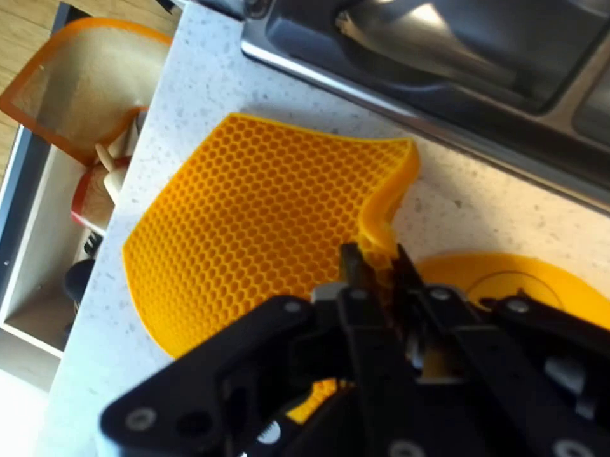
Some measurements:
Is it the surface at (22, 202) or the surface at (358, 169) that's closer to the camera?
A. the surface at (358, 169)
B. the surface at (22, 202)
A. the surface at (358, 169)
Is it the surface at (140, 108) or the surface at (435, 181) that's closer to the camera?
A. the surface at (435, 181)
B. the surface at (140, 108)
A. the surface at (435, 181)
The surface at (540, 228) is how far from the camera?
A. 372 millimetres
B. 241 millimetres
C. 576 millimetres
B. 241 millimetres
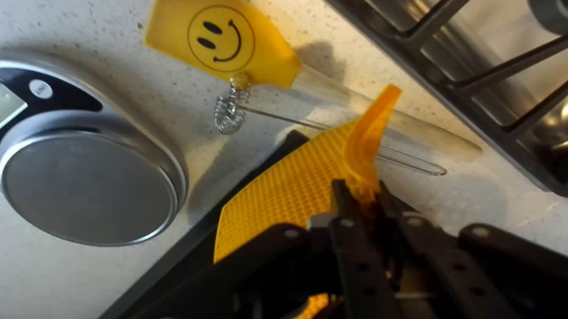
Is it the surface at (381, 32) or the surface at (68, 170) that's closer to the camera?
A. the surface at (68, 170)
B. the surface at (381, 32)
B. the surface at (381, 32)
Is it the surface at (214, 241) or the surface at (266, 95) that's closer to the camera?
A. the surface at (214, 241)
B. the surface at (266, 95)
B. the surface at (266, 95)
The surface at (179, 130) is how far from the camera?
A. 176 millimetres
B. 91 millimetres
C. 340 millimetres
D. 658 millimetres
C. 340 millimetres
